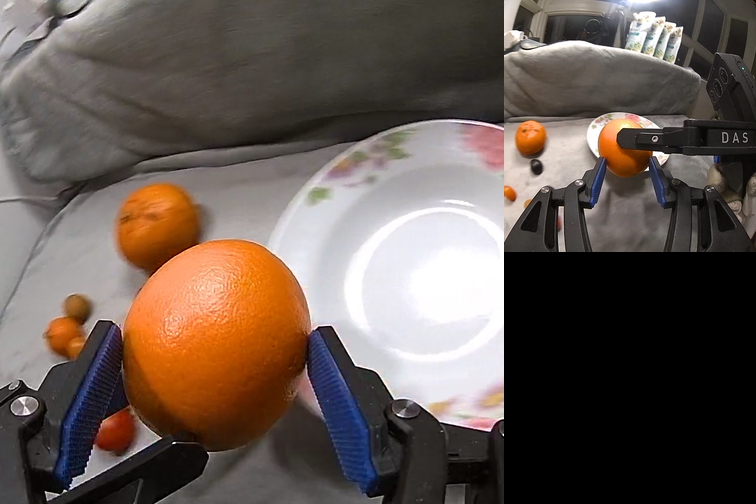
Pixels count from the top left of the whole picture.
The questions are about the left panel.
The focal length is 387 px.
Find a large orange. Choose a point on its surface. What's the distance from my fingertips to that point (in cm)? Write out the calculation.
Where the fingertips would meet: at (213, 340), depth ≈ 12.9 cm
Large orange: at (214, 339), depth ≈ 10.5 cm
Forward = object depth − fingertip depth = 10.5 − 12.9 = -2.4 cm
Right of the fingertips ≈ 0.0 cm
Down from the fingertips ≈ -0.7 cm
Distance = √(forward² + right² + down²) = √((-2.4)² + 0.0² + (-0.7)²) = 2.5 cm
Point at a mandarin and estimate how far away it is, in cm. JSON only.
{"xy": [155, 224], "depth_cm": 28.6}
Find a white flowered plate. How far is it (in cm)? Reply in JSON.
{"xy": [446, 265], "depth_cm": 17.4}
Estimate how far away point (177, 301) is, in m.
0.113
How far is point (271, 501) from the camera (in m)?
0.154
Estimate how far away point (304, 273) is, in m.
0.210
